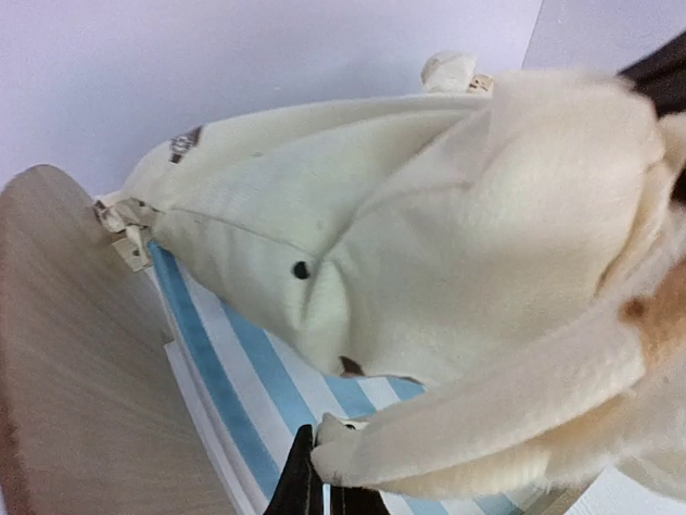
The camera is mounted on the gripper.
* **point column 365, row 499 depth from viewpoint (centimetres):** 6.1
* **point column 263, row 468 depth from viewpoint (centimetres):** 21.4
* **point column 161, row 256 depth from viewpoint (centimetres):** 28.8
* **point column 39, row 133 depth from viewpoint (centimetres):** 31.2
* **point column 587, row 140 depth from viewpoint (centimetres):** 6.0
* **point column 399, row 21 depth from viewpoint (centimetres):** 44.9
